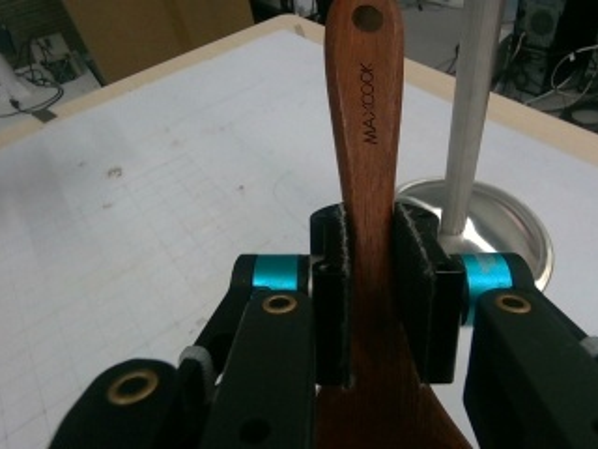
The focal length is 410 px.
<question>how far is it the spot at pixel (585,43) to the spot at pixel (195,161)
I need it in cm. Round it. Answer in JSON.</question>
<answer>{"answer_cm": 160}</answer>
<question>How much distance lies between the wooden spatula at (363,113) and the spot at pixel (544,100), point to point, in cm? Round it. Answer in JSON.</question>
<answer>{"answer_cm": 172}</answer>
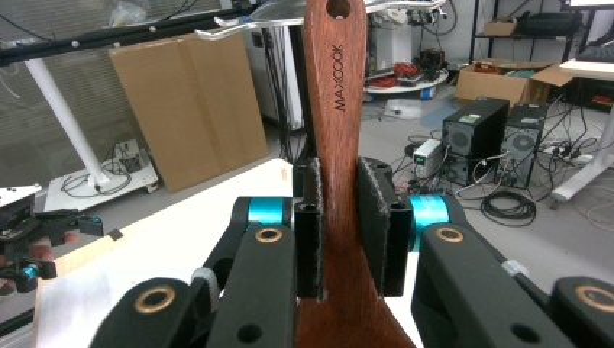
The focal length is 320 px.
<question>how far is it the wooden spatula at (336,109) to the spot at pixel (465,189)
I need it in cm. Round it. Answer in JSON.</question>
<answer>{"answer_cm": 177}</answer>
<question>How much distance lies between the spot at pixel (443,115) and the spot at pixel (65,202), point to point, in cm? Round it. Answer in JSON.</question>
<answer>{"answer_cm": 279}</answer>
